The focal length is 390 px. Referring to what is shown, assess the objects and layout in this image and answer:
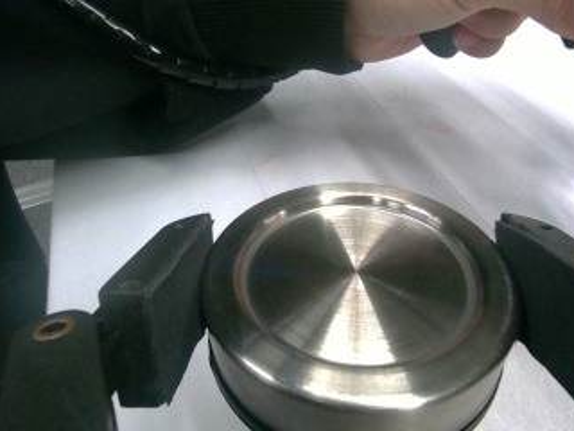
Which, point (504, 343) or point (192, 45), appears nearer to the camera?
point (504, 343)

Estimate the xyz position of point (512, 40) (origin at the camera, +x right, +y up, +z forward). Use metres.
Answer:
(0.174, 0.136, 0.286)

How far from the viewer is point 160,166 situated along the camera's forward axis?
0.230 meters

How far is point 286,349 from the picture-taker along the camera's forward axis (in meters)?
0.072

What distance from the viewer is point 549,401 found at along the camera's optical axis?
131 mm

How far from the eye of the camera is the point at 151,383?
6.9 centimetres

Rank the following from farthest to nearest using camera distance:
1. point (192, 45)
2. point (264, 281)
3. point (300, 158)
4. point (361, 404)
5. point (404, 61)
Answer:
point (404, 61)
point (300, 158)
point (192, 45)
point (264, 281)
point (361, 404)

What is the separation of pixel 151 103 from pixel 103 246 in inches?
3.23

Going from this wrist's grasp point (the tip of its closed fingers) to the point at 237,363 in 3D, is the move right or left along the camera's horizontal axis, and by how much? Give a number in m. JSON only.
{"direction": "left", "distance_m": 0.027}

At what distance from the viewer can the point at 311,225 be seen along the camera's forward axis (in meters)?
0.097

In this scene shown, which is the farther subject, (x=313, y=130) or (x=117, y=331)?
(x=313, y=130)

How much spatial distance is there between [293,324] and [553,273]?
0.052 metres

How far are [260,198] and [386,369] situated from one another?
0.147 metres

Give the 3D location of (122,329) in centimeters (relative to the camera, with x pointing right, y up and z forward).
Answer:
(-2.7, -1.9, 6.7)

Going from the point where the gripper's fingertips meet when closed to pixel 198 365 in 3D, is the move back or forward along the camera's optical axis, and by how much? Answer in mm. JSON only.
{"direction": "forward", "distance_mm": 41}

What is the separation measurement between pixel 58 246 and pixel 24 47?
3.67 inches

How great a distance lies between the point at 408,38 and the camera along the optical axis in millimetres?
178

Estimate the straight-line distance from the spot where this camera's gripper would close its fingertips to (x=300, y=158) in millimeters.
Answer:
118

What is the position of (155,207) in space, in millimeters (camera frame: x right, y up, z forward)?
(-68, 4, 210)

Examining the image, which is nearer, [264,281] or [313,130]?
[264,281]

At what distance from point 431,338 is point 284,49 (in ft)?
0.481

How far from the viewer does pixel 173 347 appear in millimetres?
74

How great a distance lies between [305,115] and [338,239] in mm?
170

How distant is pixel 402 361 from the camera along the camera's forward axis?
0.226 ft

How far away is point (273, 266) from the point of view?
0.088 metres

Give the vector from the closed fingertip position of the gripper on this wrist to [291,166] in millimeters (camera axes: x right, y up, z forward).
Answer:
(-15, 34, 108)

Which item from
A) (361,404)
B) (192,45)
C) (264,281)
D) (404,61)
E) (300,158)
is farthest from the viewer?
(404,61)
